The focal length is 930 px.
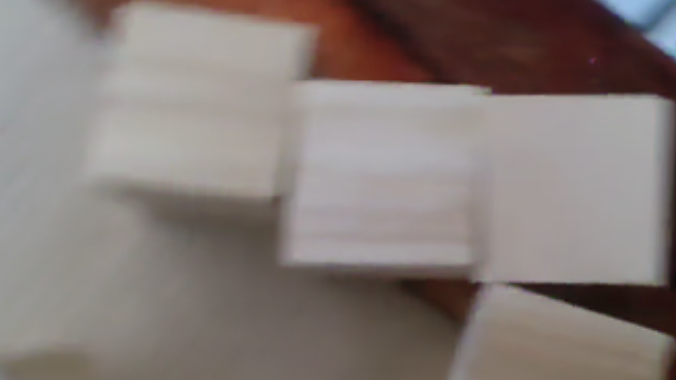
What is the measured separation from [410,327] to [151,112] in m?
0.121

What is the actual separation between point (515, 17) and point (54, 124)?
18.1cm

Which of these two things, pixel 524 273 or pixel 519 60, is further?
pixel 519 60

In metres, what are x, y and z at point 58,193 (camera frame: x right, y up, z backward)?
(-0.105, -0.002, -0.369)

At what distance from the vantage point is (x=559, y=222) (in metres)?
0.289

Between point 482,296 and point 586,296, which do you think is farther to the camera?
point 586,296

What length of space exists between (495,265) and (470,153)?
0.119 ft

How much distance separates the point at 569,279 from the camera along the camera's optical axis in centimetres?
28.6

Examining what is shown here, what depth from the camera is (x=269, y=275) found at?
1.164 ft

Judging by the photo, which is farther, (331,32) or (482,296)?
(331,32)

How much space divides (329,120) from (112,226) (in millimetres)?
111

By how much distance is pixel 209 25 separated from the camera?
0.309 metres

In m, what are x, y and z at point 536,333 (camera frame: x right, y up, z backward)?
(0.061, -0.045, -0.284)

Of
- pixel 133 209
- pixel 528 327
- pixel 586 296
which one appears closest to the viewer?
pixel 528 327

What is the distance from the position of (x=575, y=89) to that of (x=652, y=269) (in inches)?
3.65

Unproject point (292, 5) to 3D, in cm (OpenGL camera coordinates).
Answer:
(-1.7, 7.2, -37.0)

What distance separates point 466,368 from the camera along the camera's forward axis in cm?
28.5

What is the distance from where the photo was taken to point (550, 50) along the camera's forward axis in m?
0.353

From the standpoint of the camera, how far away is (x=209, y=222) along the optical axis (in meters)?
0.360

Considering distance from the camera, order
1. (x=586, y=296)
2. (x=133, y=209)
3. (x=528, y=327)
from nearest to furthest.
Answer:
(x=528, y=327) < (x=586, y=296) < (x=133, y=209)

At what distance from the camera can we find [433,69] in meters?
0.359

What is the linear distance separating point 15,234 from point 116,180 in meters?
0.086

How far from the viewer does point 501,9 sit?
358mm
